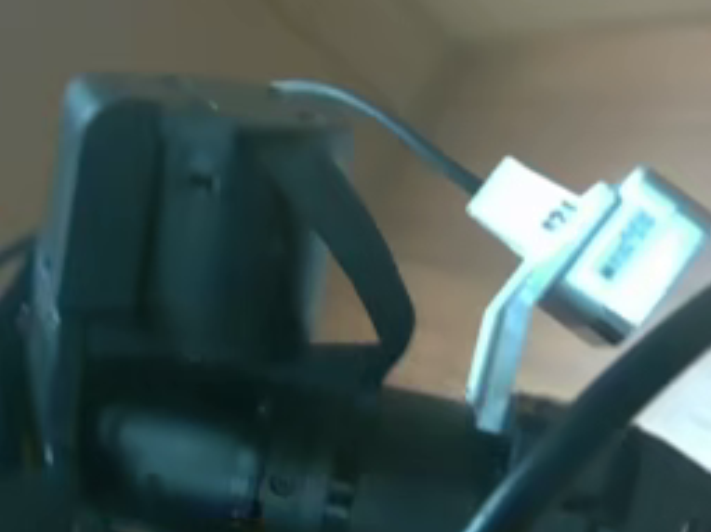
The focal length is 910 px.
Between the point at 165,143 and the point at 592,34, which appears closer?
the point at 165,143

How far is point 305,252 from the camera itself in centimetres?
21.2

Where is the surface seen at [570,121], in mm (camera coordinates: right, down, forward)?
(198, -134, 837)

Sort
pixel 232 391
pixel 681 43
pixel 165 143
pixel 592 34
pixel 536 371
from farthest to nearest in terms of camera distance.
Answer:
pixel 592 34 > pixel 681 43 > pixel 536 371 > pixel 232 391 > pixel 165 143

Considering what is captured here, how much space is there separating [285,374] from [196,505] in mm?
37

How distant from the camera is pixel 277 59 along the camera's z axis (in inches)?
37.40

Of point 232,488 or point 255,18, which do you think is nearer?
point 232,488

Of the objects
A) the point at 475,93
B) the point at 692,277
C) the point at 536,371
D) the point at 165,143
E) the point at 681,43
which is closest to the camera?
the point at 165,143

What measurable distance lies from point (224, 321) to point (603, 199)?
0.100m

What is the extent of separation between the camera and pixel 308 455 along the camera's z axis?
21.4 centimetres

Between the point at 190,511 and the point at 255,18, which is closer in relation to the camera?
the point at 190,511

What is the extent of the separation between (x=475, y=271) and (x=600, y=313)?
0.596 metres

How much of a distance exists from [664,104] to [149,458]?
65.5 centimetres

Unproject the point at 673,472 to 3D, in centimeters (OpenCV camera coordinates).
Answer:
(7.0, 4.6, 20.1)

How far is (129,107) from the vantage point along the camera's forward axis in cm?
19.3

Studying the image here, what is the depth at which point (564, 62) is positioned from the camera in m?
0.890

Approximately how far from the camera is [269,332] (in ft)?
0.696

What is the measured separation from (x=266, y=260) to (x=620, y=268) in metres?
0.089

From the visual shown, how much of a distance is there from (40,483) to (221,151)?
0.270 feet

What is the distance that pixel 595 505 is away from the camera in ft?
0.659

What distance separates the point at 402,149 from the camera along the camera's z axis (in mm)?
1019

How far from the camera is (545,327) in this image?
72.4 centimetres

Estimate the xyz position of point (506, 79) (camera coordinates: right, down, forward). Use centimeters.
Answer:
(15.7, -19.5, 94.7)
